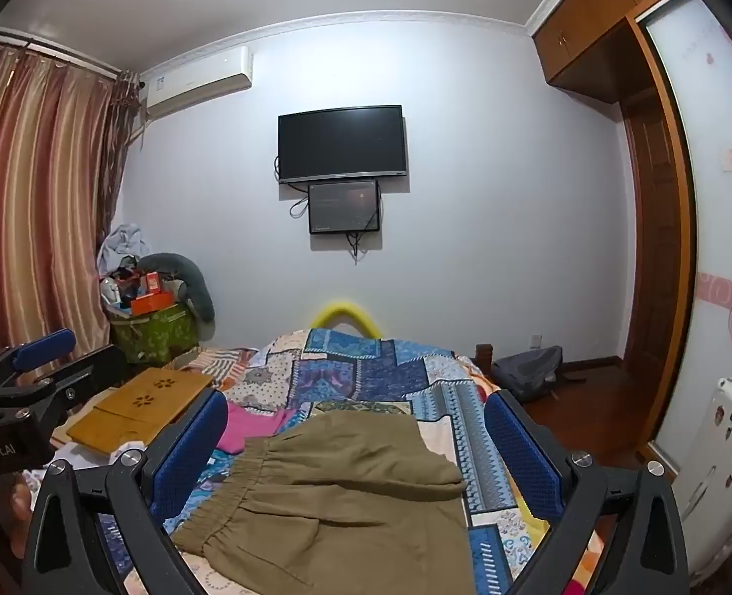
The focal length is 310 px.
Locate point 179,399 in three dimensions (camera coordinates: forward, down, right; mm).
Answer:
(800, 317, -586)

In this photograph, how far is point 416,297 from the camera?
178.5 centimetres

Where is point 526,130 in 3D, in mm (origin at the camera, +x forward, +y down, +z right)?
(1561, -1069, 1030)

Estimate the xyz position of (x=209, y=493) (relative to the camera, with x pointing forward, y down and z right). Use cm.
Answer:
(36.1, 30.2, -24.0)

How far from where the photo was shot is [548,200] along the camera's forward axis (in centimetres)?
163.8

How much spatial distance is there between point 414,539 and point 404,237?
1.57 m

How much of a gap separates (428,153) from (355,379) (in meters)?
1.37

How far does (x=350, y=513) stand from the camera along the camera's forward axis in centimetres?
33.6

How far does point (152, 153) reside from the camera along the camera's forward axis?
166.8 cm

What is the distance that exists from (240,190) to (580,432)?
2.36m

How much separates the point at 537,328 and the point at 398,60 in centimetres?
193.8

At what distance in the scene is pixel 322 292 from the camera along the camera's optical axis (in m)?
1.80

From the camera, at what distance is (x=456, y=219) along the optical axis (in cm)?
169.1

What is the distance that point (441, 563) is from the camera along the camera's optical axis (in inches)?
10.72

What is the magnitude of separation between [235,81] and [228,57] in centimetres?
20.7

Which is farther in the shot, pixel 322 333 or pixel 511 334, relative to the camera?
pixel 511 334

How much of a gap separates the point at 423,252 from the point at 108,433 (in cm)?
168.7

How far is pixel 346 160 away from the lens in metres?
1.58

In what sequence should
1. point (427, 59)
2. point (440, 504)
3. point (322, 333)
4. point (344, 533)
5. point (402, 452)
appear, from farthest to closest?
point (427, 59)
point (322, 333)
point (402, 452)
point (440, 504)
point (344, 533)

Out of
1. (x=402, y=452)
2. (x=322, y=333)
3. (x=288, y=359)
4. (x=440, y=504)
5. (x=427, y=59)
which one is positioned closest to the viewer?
(x=440, y=504)

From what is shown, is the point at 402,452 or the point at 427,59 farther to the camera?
the point at 427,59

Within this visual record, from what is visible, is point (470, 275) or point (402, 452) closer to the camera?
point (402, 452)

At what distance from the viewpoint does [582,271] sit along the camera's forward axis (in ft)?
5.60
